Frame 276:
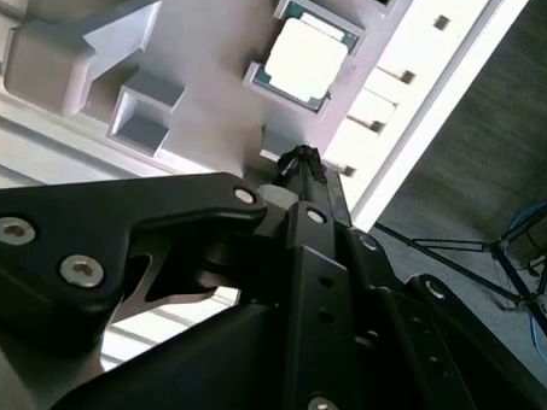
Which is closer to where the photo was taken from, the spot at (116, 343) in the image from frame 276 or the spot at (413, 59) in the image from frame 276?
the spot at (413, 59) in the image from frame 276
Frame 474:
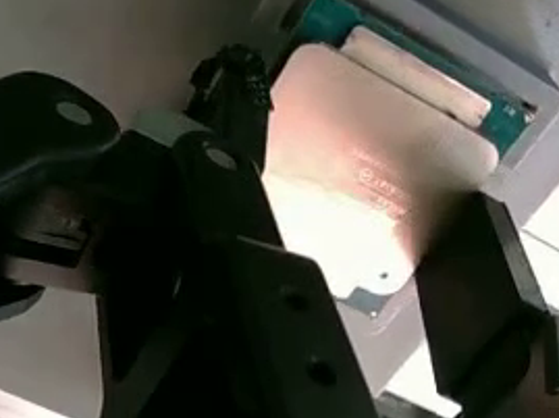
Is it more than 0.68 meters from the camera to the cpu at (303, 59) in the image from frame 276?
nope
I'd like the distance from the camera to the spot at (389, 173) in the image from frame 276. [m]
0.361 meters
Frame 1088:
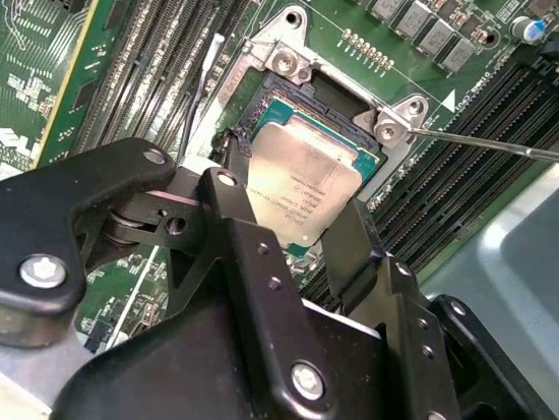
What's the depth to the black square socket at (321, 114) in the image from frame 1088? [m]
0.154 meters
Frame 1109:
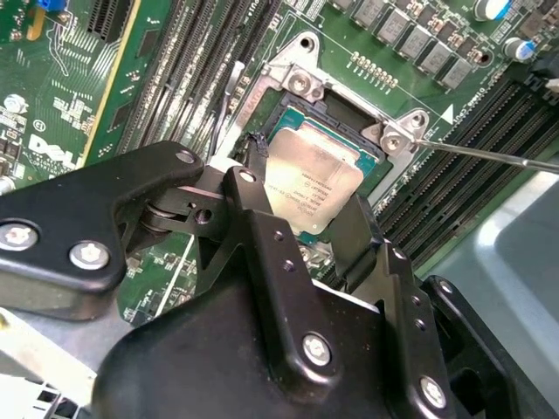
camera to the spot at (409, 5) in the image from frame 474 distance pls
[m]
0.144 meters
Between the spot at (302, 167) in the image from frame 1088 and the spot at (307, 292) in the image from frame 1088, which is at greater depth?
the spot at (307, 292) in the image from frame 1088
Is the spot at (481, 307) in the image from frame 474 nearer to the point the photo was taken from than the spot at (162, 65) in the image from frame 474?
yep
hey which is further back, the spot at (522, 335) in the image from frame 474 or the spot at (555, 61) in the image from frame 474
the spot at (555, 61) in the image from frame 474
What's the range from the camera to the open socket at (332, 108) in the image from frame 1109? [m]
0.144 meters
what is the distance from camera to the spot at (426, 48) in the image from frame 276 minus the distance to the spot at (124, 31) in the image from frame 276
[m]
0.059 meters
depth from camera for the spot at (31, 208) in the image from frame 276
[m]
0.082 meters
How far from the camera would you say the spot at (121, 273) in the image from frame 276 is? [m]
0.079 meters
